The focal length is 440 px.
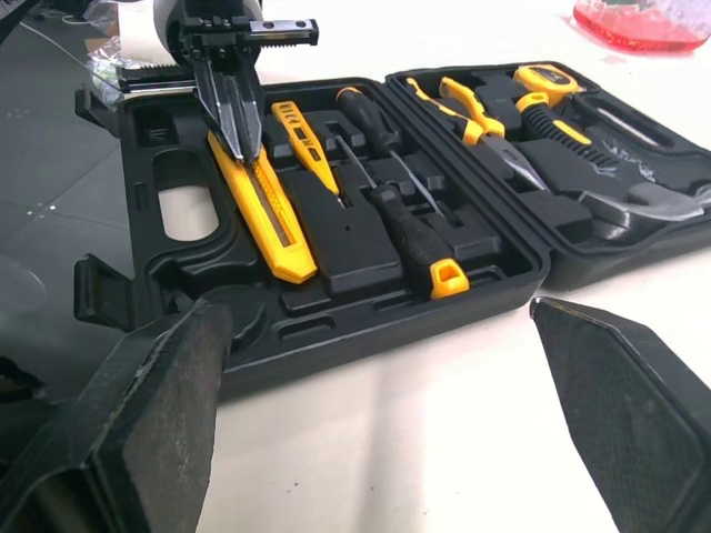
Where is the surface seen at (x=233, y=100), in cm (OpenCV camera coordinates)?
(-7.1, -9.8, 25.5)

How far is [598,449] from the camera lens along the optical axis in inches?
3.00

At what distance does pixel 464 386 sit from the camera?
0.618 feet

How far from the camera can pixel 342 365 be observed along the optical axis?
0.632 feet

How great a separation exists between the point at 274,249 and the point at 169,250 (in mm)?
48

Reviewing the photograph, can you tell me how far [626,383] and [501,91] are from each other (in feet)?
1.116

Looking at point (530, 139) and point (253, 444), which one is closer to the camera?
point (253, 444)

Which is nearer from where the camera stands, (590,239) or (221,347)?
(221,347)

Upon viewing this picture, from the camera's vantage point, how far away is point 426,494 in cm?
15.8

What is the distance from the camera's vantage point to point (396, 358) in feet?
0.646

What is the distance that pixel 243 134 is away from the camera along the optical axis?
0.249 m

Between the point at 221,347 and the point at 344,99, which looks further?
the point at 344,99

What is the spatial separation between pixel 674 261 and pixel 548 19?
0.476m

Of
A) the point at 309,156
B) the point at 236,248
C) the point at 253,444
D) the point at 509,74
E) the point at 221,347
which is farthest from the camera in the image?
the point at 509,74

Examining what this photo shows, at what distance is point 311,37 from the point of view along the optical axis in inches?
10.49

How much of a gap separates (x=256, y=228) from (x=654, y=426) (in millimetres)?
188

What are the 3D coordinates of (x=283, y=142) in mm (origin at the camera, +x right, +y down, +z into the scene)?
(-45, -80, 279)

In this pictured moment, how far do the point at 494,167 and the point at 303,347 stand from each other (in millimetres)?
175

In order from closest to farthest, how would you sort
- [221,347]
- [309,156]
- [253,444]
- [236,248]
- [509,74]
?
[221,347] → [253,444] → [236,248] → [309,156] → [509,74]

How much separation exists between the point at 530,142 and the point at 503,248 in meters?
0.112

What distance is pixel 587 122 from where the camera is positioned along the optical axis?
0.344 meters

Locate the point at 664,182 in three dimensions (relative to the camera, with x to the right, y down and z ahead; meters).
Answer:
(0.204, -0.056, 0.283)

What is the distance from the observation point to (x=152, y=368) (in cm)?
6.4
